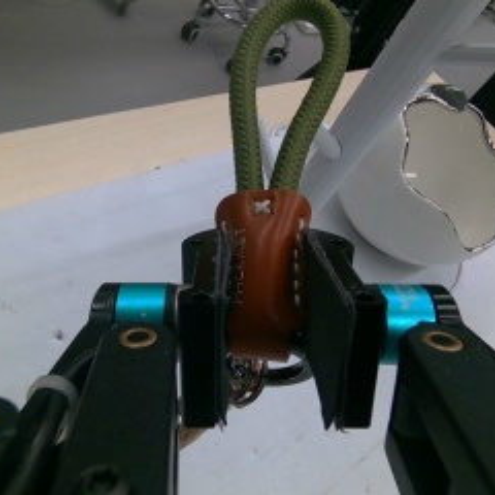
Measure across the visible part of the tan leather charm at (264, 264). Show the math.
True size ≈ 4.0 cm
Edges: (264, 190), (264, 357)
Size in pixels = 357 - 190 = 167 px
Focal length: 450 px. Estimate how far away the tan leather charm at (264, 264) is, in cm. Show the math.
Distance = focal length · true size / size in pixels = 450 · 4.0 / 167 = 10.8 cm
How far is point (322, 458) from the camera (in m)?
0.26
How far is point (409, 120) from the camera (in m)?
0.33
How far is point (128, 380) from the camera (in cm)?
6.2
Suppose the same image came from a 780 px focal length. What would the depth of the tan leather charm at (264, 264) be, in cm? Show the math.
Distance = focal length · true size / size in pixels = 780 · 4.0 / 167 = 18.7 cm
